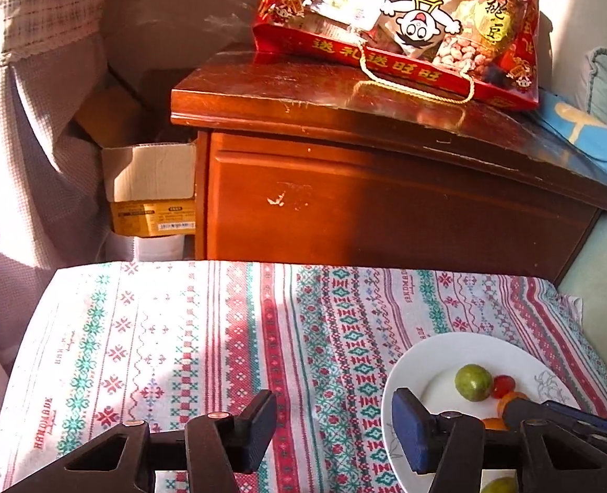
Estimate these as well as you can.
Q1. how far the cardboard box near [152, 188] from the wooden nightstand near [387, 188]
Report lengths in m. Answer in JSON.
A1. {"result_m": 0.289}

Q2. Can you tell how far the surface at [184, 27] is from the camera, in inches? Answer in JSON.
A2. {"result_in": 23.9}

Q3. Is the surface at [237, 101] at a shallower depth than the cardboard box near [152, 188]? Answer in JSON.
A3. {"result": true}

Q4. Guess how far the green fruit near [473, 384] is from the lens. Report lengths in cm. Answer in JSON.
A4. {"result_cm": 26.9}

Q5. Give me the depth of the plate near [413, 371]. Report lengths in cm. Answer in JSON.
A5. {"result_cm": 28.9}

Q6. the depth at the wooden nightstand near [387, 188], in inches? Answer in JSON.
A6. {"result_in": 13.8}

